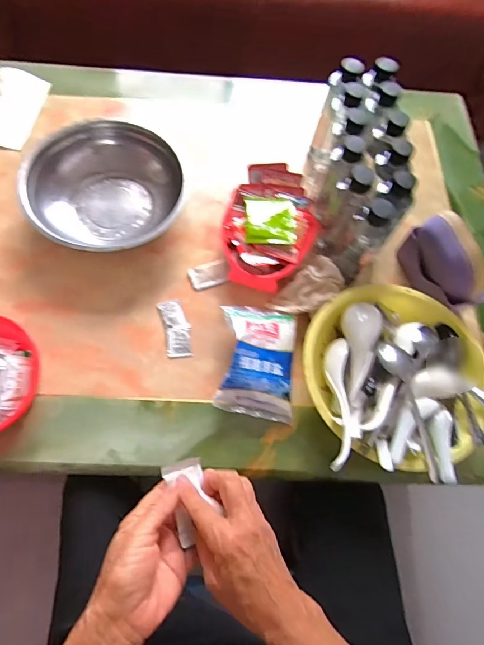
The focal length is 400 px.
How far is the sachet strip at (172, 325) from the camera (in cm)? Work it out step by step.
Edge pixels: (170, 300), (183, 357)
Actual span ≈ 8.9 cm
Span in the image = √((183 - 170)² + (357 - 300)²) = 58 px
Distance = focal length · actual span / span in the image = 400 · 8.9 / 58 = 61.4 cm
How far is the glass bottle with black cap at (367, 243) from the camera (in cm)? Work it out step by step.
Edge pixels: (389, 200), (342, 277)
Actual span ≈ 12.8 cm
Span in the image = √((389 - 342)² + (277 - 200)²) = 90 px
Distance = focal length · actual span / span in the image = 400 · 12.8 / 90 = 56.9 cm
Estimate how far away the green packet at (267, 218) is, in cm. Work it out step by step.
Edge pixels: (243, 222), (297, 222)
Actual span ≈ 8.4 cm
Span in the image = 297 - 243 = 54 px
Distance = focal length · actual span / span in the image = 400 · 8.4 / 54 = 62.2 cm
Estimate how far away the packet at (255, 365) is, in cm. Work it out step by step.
Edge pixels: (255, 308), (255, 417)
Actual span ≈ 15.6 cm
Span in the image = 417 - 308 = 109 px
Distance = focal length · actual span / span in the image = 400 · 15.6 / 109 = 57.2 cm
